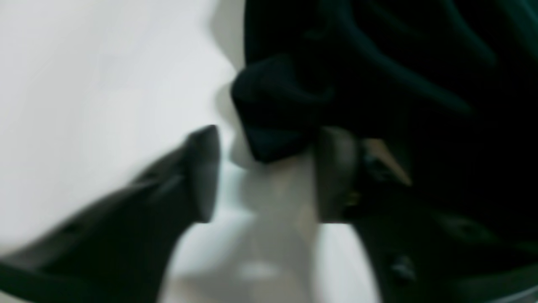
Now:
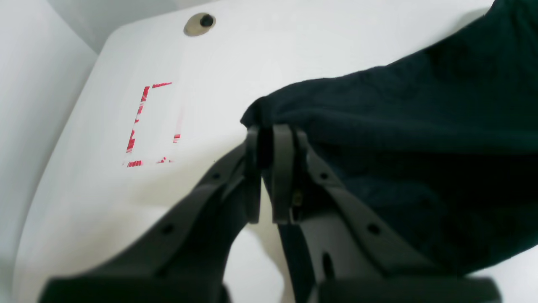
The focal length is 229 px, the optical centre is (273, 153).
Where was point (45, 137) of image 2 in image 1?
out of view
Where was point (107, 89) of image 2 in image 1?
out of view
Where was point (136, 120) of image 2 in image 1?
out of view
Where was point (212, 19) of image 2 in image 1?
out of view
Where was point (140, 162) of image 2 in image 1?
out of view
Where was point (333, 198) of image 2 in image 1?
on the gripper
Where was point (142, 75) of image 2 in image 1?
out of view
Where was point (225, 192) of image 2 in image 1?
on the gripper
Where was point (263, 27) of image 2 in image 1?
out of view
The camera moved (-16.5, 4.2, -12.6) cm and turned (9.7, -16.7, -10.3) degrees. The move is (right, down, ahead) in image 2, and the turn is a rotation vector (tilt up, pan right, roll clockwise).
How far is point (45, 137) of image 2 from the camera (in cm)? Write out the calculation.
Same point in image 1: out of view, so can't triangulate
Depth by eye ≈ 49.4 cm
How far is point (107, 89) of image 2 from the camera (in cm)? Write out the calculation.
Same point in image 1: out of view, so can't triangulate
Depth by eye ≈ 42.9 cm
